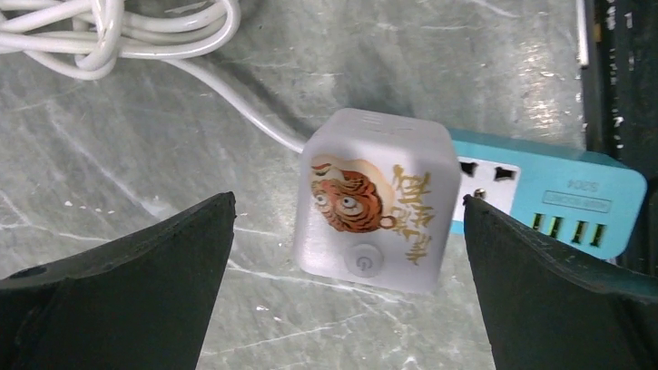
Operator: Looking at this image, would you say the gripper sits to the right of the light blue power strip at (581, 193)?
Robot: No
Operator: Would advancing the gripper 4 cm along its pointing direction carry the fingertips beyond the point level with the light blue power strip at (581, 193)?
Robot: Yes
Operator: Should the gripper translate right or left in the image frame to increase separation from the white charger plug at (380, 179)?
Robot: Left
